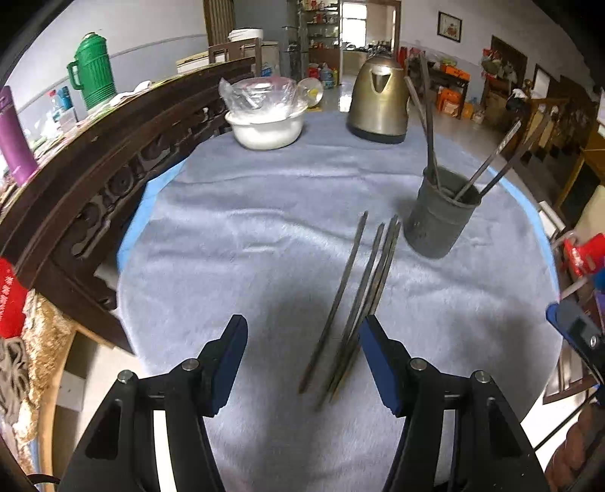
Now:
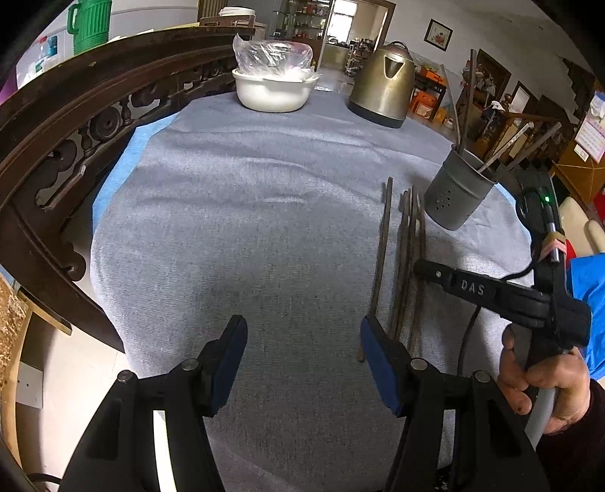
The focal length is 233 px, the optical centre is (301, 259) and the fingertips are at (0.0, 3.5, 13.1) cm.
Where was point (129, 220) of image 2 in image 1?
[143, 271]
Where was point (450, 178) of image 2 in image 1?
[425, 208]
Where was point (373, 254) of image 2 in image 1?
[332, 297]
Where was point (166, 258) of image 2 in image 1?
[168, 302]
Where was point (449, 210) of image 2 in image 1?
[429, 239]
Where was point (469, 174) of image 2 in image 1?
[442, 203]
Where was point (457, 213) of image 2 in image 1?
[439, 241]
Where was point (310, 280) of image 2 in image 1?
[270, 322]
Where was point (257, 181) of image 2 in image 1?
[239, 231]
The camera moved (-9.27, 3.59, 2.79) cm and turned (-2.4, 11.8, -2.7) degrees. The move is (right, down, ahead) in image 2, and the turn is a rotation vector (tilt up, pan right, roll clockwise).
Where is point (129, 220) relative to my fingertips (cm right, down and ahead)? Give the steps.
Same point in image 1: (143, 271)
Lens distortion: too large to triangulate
Estimated depth ≈ 19.7 cm
Right of the camera ≈ -18.6 cm
Down from the camera ≈ -4.2 cm
Offset = (right, down, depth) - fingertips = (-18.6, -4.2, 19.7) - (0.0, 3.5, 13.1) = (-18.6, -7.7, 6.6) cm
Between the fingers? no
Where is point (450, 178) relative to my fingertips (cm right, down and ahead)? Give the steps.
Same point in image 1: (425, 208)
Lens distortion: too large to triangulate
Estimated depth ≈ 23.6 cm
Right of the camera ≈ 18.7 cm
Down from the camera ≈ -10.2 cm
Offset = (right, down, depth) - fingertips = (18.7, -10.2, 23.6) - (0.0, 3.5, 13.1) = (18.7, -13.7, 10.5) cm
Between the fingers? no
